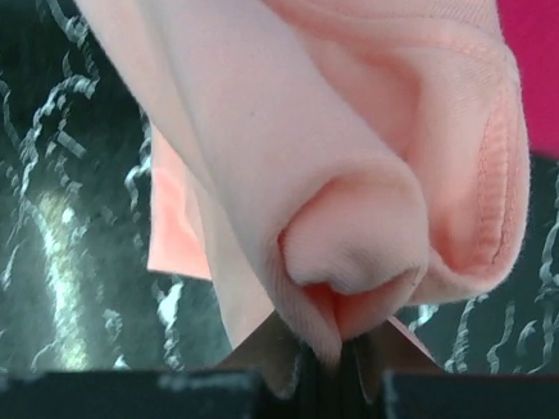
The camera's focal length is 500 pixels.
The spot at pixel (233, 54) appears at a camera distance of 10.1 cm.
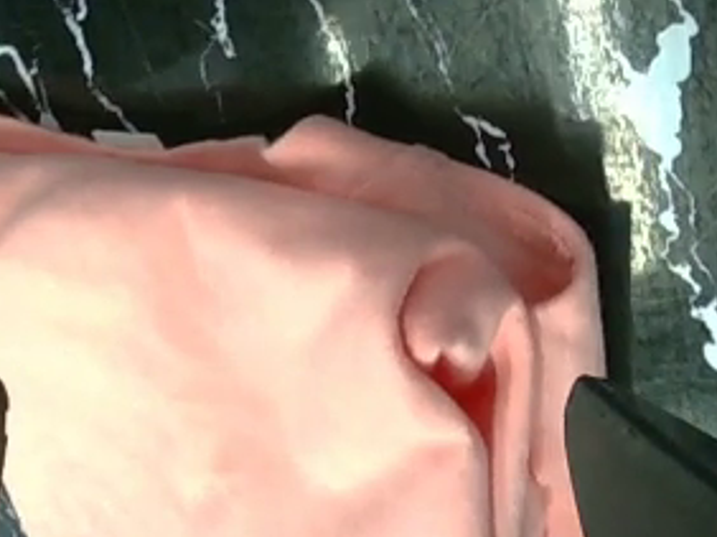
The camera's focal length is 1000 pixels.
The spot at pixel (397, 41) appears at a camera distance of 21.0 cm.
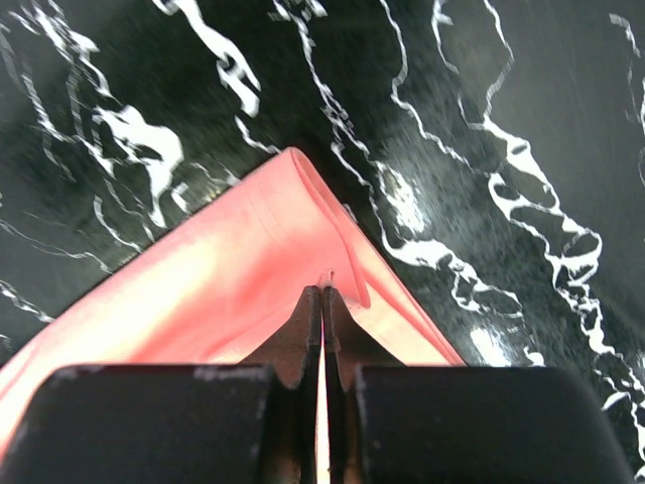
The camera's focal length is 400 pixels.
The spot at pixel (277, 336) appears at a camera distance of 9.7 cm.
